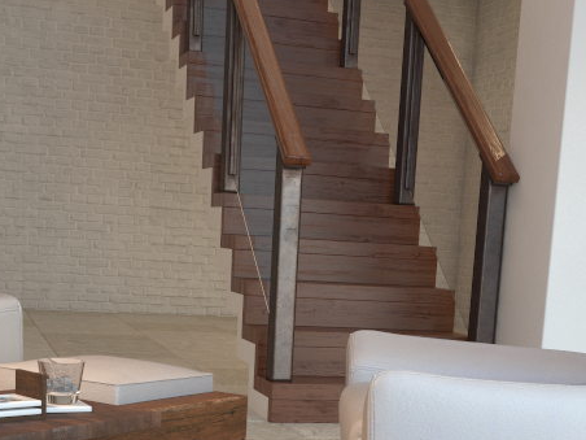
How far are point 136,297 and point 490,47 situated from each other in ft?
12.4

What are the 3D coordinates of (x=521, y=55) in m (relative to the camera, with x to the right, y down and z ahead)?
(0.94, -0.65, 4.84)

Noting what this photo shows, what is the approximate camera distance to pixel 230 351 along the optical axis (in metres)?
7.16

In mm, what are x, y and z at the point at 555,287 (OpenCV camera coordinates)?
(1030, 260, 4449)

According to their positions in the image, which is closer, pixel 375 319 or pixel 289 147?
pixel 289 147

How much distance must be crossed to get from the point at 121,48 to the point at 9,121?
42.9 inches

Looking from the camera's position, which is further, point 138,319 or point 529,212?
point 138,319

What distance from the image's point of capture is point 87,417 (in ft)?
7.00

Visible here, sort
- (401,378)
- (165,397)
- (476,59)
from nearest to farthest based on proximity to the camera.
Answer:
(401,378)
(165,397)
(476,59)

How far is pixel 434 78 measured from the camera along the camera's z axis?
555 cm

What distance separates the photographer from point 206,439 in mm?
2606

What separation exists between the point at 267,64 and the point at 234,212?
2.60 feet

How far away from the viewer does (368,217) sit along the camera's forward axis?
5.66 metres

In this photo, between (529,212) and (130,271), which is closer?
(529,212)

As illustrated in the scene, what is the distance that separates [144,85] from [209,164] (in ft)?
13.9

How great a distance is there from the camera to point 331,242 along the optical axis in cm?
535

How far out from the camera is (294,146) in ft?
14.9

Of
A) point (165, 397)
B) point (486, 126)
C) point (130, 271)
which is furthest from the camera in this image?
point (130, 271)

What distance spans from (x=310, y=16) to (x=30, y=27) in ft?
10.9

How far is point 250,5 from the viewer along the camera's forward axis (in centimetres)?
537

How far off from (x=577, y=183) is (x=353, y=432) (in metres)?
2.64

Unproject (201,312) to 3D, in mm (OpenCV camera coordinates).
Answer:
(-802, 804, 10006)

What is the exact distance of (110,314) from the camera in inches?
374
